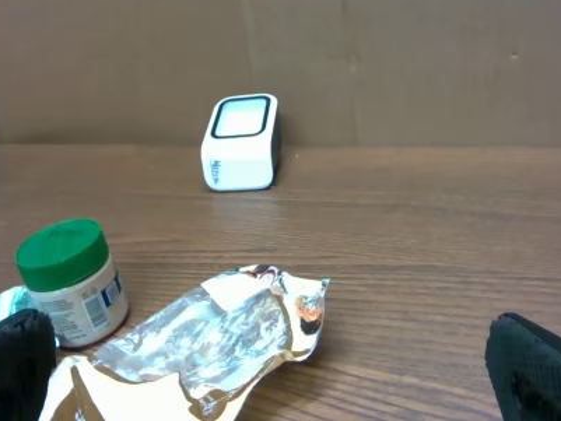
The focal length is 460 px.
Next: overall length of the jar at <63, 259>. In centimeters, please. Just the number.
10.0

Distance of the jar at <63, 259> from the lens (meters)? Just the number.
0.329

